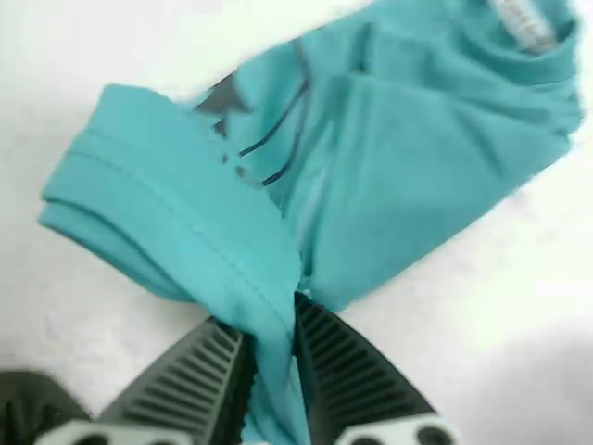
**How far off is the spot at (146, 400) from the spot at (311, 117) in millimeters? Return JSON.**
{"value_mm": 145}

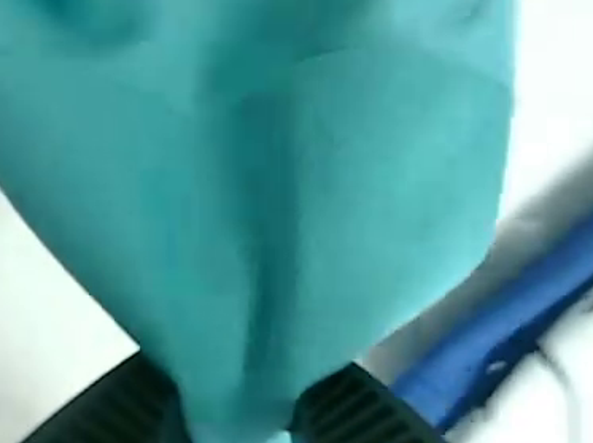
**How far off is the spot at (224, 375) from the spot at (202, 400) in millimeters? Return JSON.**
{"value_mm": 6}

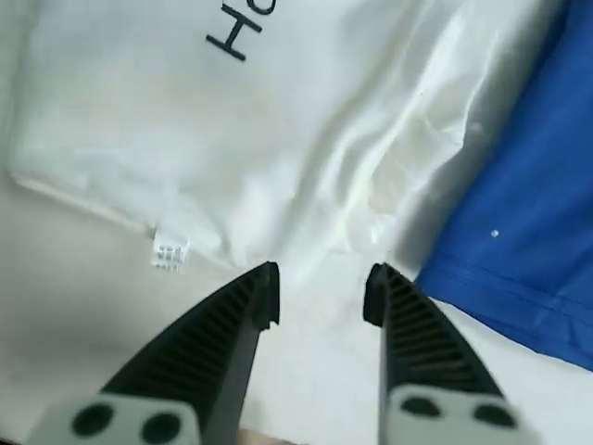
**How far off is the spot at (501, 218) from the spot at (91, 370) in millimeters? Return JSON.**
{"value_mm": 223}

